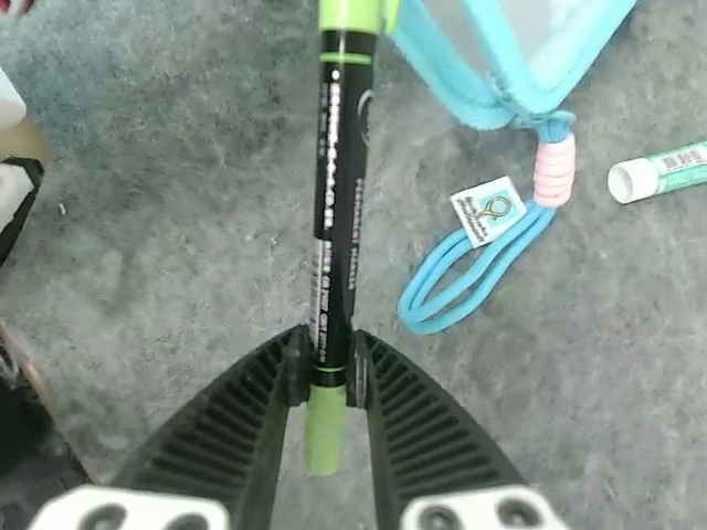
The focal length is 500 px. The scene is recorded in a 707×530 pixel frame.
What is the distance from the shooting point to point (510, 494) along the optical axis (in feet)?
0.258

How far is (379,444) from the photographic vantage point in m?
0.096

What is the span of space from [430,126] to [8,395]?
0.731 feet

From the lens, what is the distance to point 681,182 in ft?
0.786

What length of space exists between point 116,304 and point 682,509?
0.315m

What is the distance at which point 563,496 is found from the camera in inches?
10.34

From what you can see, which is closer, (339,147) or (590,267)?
(339,147)

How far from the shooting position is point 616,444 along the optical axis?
0.869 feet

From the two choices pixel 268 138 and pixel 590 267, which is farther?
pixel 590 267

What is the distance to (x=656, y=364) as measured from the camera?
10.43 inches

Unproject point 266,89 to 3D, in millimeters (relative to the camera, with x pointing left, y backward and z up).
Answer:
(44, -224, 79)

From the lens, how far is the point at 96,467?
0.228m

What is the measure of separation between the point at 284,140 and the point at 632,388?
218 mm

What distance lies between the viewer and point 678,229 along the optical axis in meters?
0.261

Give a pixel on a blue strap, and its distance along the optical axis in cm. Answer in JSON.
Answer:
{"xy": [464, 287], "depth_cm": 24.3}

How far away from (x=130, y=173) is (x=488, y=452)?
19.4 centimetres

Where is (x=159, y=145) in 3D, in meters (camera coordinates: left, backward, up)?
(0.090, -0.220, 0.053)

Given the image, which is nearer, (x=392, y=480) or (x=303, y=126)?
(x=392, y=480)

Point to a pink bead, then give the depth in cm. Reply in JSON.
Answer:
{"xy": [554, 166], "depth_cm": 20.4}
